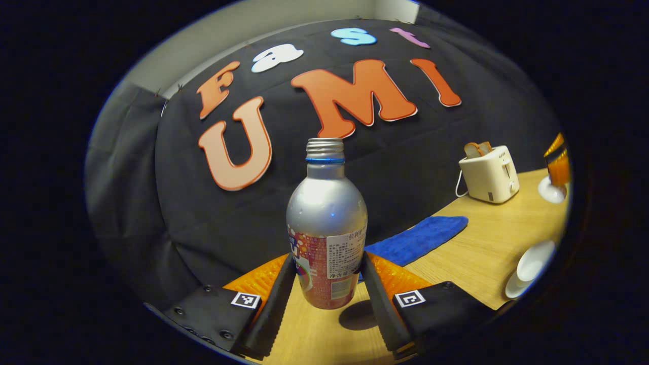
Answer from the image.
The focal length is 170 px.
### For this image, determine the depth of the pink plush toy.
pink plush toy not found

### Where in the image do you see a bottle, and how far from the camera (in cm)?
column 327, row 228, 9.1 centimeters

